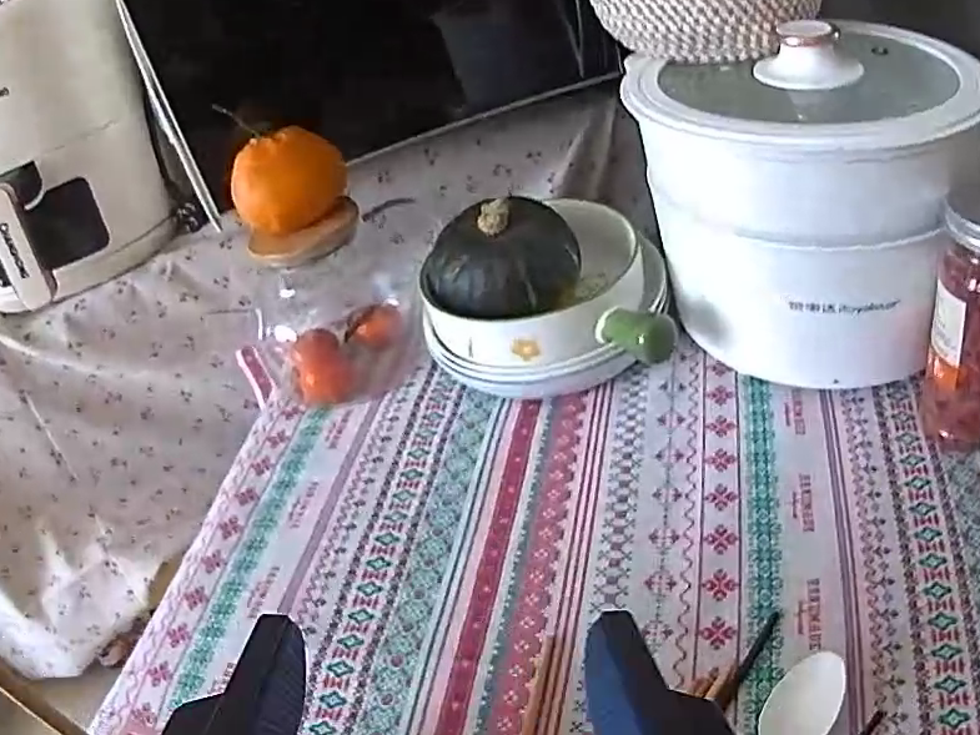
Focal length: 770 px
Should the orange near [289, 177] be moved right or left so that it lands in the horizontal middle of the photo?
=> Right.
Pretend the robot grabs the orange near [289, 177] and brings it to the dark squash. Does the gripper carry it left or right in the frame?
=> Right.
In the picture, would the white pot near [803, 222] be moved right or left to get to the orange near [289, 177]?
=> Left.
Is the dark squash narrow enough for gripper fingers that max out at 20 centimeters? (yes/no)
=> Yes.
